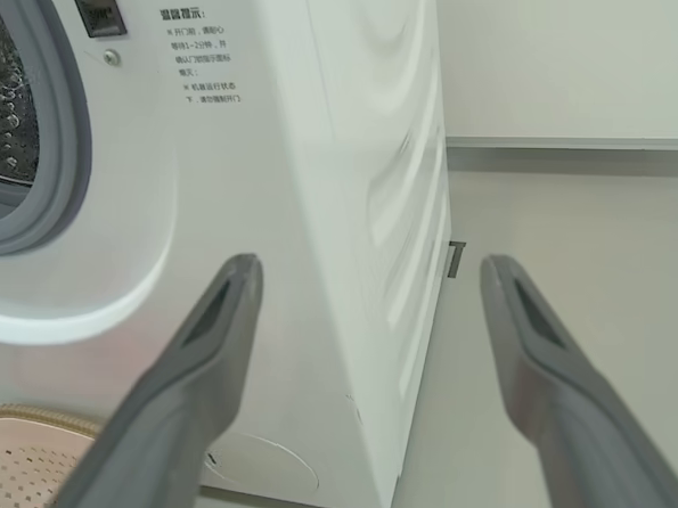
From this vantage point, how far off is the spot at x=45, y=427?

~48.0 cm

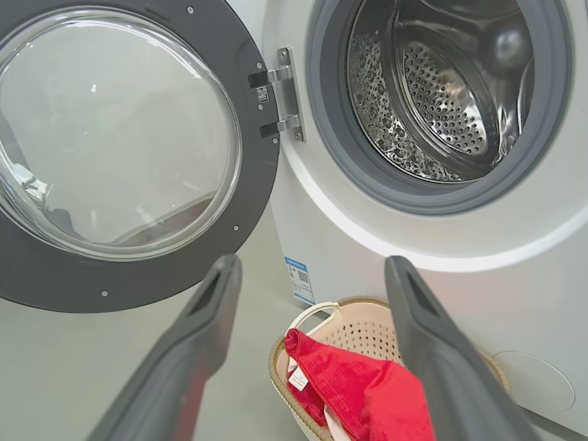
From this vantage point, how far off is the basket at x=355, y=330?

~59.0 cm

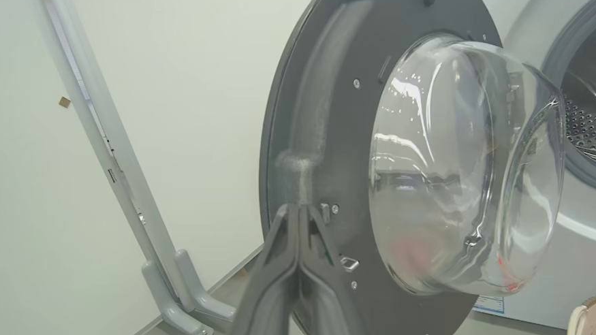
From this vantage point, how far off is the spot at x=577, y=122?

~49.9 cm

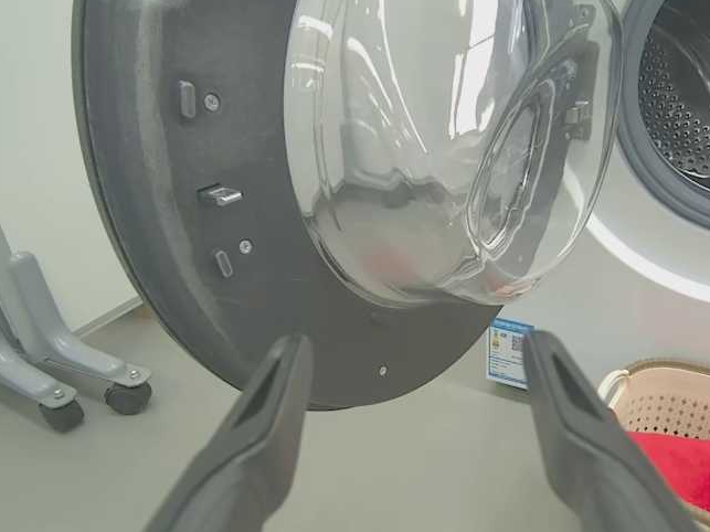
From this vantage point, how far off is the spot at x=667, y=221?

~52.9 cm

